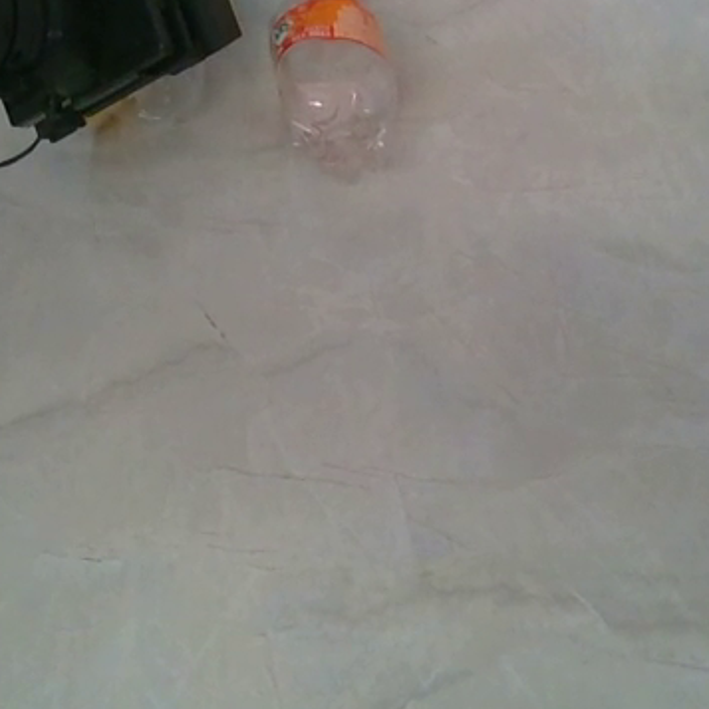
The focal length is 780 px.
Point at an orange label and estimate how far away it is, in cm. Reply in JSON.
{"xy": [326, 18], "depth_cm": 38.0}
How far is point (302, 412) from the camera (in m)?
0.330
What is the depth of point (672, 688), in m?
0.248
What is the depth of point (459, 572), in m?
0.282
